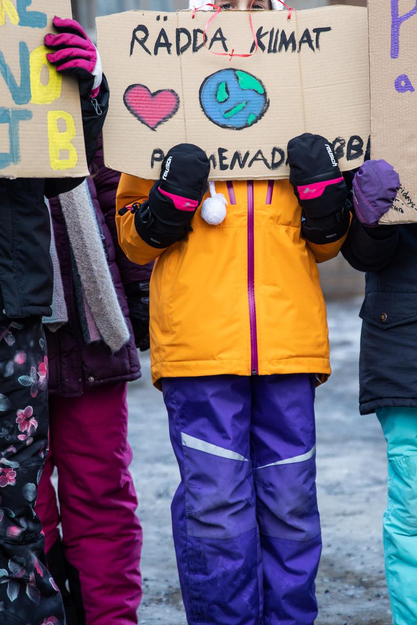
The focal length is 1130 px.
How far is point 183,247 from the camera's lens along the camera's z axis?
279 cm

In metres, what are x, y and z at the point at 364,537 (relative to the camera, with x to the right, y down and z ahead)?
(0.57, 0.82, 4.16)

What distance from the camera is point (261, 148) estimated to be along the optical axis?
2.78 m

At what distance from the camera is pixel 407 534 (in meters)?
2.79

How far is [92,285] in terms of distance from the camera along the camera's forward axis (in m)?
3.08

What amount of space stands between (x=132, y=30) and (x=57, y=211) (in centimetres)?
60

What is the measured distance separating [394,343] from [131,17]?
1.04 m

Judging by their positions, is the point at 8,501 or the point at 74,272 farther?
the point at 74,272

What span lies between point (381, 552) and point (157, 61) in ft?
6.62

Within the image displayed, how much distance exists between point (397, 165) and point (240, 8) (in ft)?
1.99

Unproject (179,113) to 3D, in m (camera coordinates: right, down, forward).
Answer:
(-0.07, -0.50, 2.80)

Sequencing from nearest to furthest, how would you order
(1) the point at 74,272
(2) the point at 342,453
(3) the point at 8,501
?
(3) the point at 8,501, (1) the point at 74,272, (2) the point at 342,453

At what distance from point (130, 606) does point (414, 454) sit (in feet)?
3.17

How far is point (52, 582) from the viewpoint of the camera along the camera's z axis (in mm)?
2660

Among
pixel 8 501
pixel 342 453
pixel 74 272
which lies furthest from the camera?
pixel 342 453

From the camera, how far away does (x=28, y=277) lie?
2583 mm

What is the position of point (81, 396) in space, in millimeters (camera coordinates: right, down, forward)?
(-355, 235, 3196)

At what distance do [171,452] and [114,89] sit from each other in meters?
3.13

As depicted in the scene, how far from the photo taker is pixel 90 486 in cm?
321

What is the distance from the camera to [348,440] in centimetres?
576

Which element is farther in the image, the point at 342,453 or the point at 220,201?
the point at 342,453

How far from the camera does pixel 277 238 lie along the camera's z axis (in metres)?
2.77
